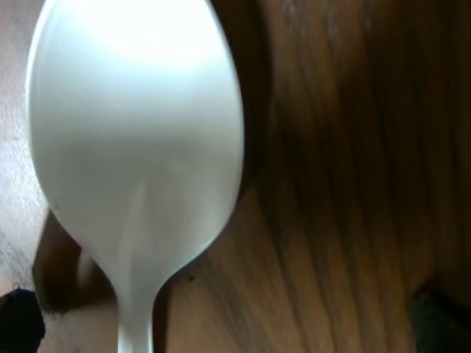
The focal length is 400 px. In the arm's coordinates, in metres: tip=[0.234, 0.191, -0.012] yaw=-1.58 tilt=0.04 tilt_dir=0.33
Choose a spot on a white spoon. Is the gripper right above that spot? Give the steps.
White spoon: at (135, 113)
Going straight down, the gripper lands at: (218, 304)
Gap right in the picture ≈ -0.016 m
Gap up in the picture ≈ 0.049 m
Picture right, in the arm's axes = (cos(yaw), sin(yaw)) = (cos(-1.58), sin(-1.58)) = (-0.009, -1.000)
Picture up, in the arm's axes = (-sin(yaw), cos(yaw)) = (1.000, -0.009)
Move = gap right × picture right + gap up × picture up = -0.016 × (-0.009, -1.000) + 0.049 × (1.000, -0.009) = (0.049, 0.016) m
Target = tip + move = (0.234, 0.191) + (0.049, 0.016) = (0.283, 0.207) m
Distance to move = √(0.049² + 0.016²) = 0.052 m
Lined up (within 0.02 m)? 0.052 ≥ 0.02, so no
